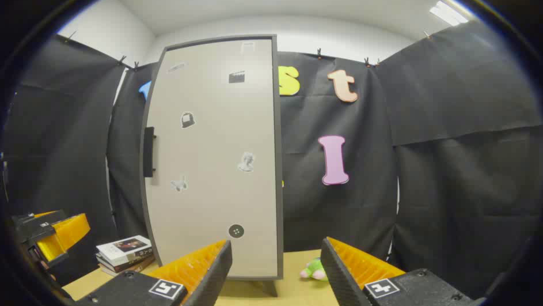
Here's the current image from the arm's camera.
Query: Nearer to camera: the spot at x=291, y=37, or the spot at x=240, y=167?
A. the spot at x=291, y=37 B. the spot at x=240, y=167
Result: B
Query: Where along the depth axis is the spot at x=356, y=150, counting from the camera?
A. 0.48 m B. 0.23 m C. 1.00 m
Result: C
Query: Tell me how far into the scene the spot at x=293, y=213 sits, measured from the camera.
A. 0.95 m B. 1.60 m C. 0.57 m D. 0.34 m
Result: A
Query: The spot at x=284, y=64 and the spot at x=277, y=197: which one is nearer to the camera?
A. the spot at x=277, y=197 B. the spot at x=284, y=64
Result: A
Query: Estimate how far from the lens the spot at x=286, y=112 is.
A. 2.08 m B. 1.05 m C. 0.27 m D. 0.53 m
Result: B
